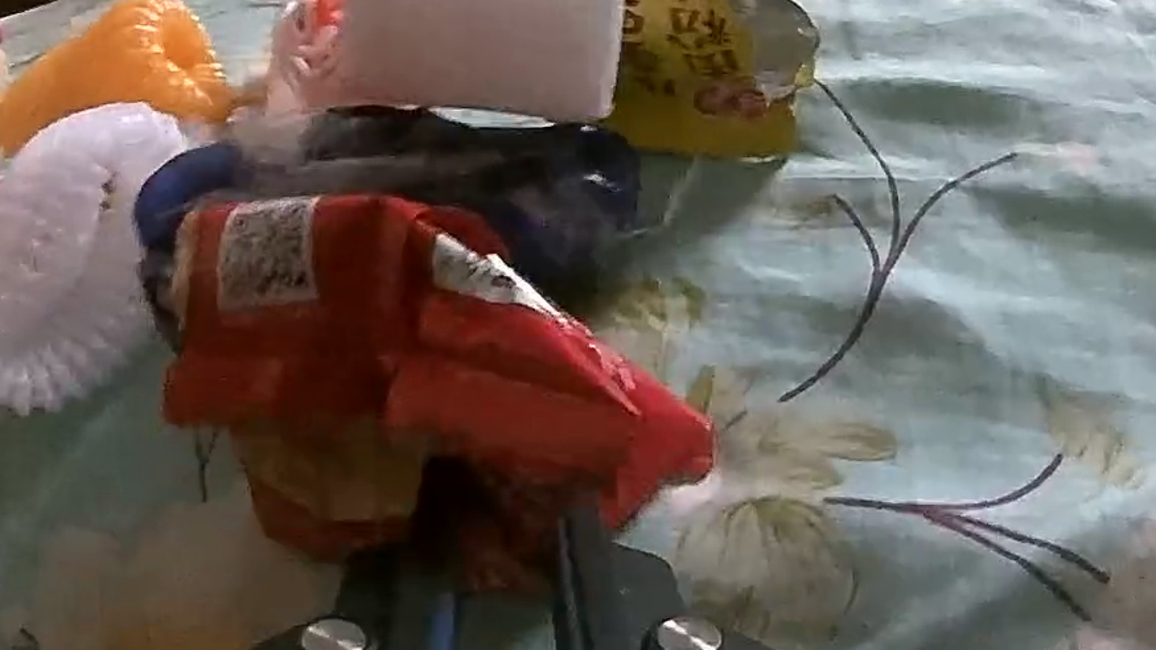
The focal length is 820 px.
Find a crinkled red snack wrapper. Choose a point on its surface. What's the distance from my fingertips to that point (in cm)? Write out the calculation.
Where the fingertips would meet: pixel (502, 498), depth ≈ 12.9 cm
Crinkled red snack wrapper: pixel (321, 311), depth ≈ 10.3 cm
Ahead = object depth − fingertip depth = 10.3 − 12.9 = -2.6 cm
Right of the fingertips ≈ -2.4 cm
Down from the fingertips ≈ -3.2 cm
Straight-line distance = √(ahead² + right² + down²) = √((-2.6)² + (-2.4)² + (-3.2)²) = 4.8 cm
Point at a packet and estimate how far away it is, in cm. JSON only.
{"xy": [718, 54], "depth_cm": 16.1}
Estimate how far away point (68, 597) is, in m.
0.155
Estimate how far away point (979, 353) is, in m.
0.128
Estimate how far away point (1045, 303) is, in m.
0.128
